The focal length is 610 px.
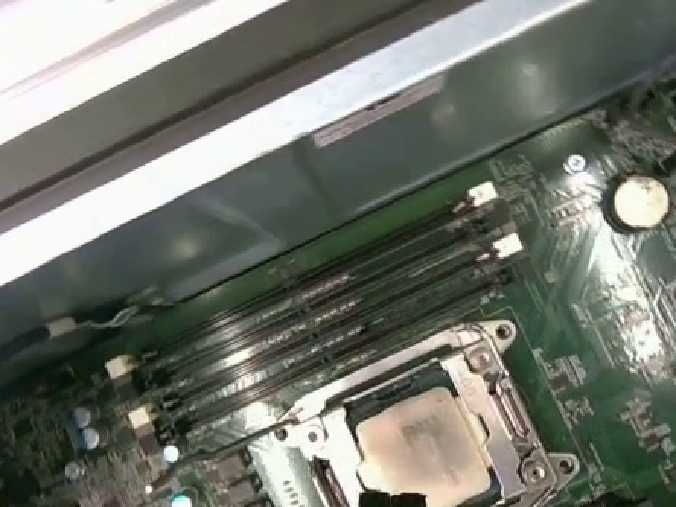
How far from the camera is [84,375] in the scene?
0.788 ft

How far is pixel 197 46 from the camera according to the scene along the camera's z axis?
8.9cm

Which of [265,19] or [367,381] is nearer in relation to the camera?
[265,19]

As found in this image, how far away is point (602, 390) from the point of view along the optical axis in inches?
8.78

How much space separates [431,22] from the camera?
0.286 ft

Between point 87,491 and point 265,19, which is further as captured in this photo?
point 87,491

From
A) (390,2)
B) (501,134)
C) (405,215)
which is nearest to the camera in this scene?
(390,2)

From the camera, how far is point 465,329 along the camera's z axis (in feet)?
0.742

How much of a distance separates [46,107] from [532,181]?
0.215 m

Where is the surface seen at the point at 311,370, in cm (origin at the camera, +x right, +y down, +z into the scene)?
(-1.0, 4.5, 23.1)

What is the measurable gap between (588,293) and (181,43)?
204 millimetres

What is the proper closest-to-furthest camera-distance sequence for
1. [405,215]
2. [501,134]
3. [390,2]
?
[390,2] → [501,134] → [405,215]

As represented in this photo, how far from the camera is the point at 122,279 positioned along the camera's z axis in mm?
180

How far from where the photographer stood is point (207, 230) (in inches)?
6.55

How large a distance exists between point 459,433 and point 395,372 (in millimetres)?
32

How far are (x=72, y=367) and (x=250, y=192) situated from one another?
14.4cm

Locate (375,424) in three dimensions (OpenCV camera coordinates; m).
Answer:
(0.014, 0.063, 0.221)

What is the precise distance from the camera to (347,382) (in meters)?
0.229

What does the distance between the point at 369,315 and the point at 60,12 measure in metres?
0.196

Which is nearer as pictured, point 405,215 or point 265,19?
point 265,19

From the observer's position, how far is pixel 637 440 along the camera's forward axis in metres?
0.220

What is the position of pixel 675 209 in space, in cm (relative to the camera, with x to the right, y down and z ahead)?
(12.8, -1.7, 22.6)

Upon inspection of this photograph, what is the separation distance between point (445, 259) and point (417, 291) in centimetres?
1.6
